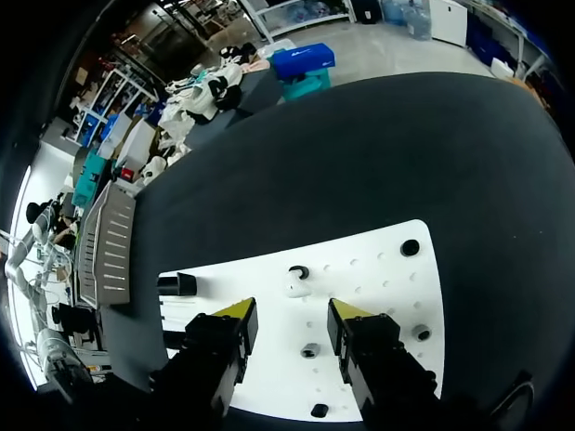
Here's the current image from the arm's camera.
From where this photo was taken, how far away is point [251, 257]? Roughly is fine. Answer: about 16 centimeters
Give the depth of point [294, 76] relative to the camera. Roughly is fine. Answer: about 92 centimeters
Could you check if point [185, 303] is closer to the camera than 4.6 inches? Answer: no
